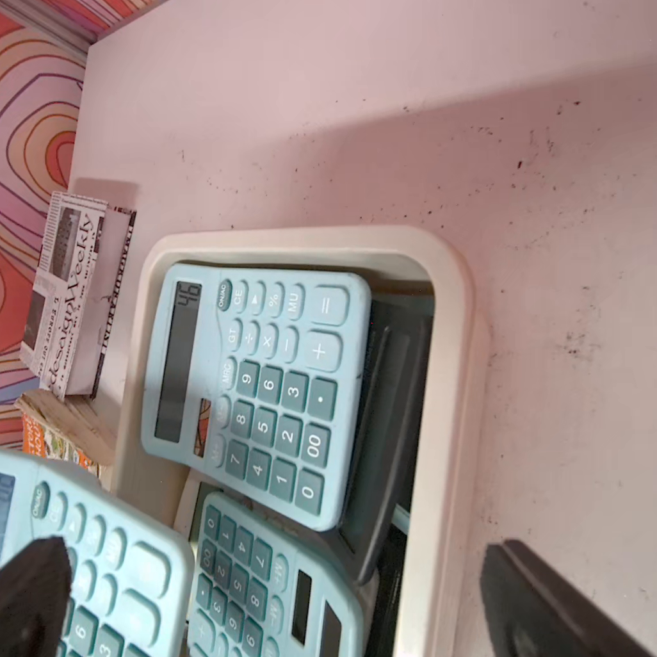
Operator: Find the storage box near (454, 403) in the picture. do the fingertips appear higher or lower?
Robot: lower
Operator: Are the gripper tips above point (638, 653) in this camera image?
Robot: yes
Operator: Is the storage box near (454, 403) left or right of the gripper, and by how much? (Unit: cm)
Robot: right by 6.5 cm
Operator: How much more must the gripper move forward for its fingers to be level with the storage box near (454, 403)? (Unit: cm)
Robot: 7.4 cm
